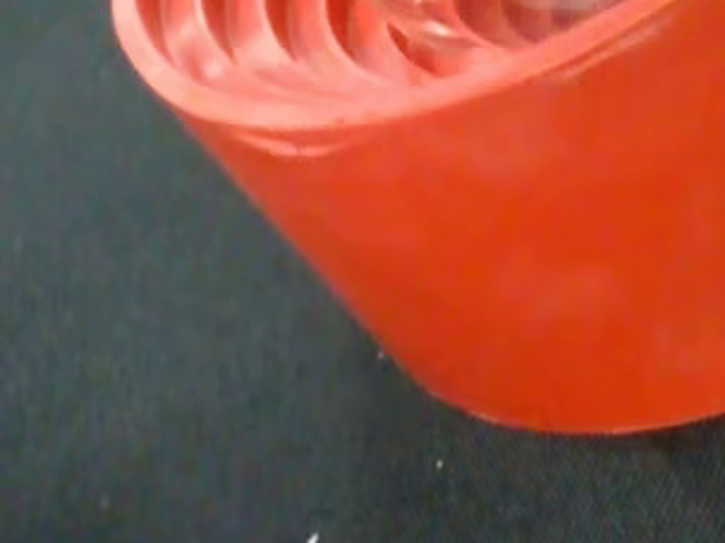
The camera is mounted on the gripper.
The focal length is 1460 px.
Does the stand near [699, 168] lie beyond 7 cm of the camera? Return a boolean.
True
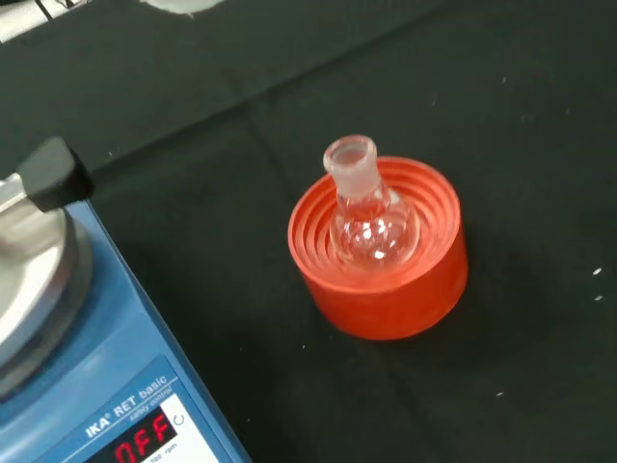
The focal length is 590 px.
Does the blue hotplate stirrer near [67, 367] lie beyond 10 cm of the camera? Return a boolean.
True
